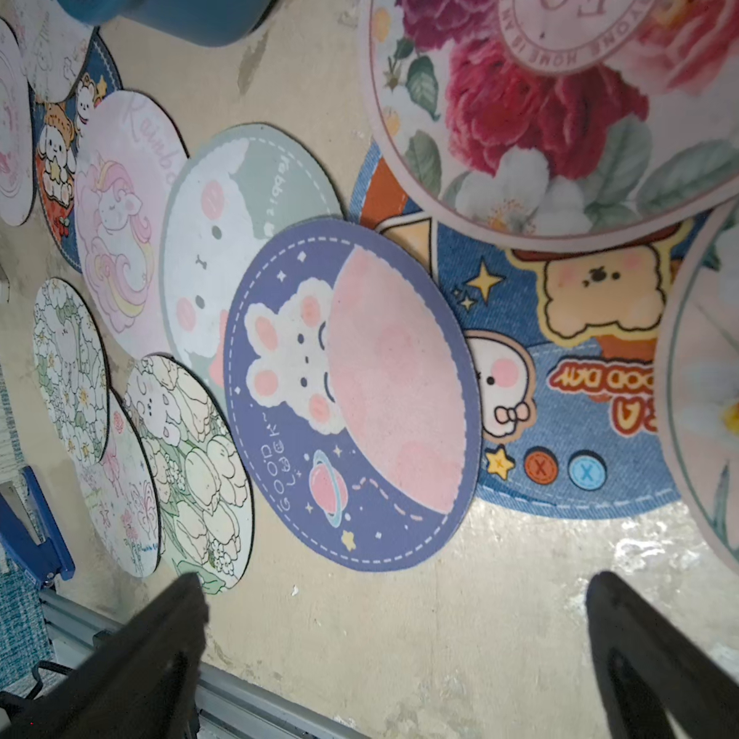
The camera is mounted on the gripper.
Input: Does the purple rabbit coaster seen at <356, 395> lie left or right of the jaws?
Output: left
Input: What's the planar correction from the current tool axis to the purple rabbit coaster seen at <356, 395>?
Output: left: 2.3cm, down: 2.2cm
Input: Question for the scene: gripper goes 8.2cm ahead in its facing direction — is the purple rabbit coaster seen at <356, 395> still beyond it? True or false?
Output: true
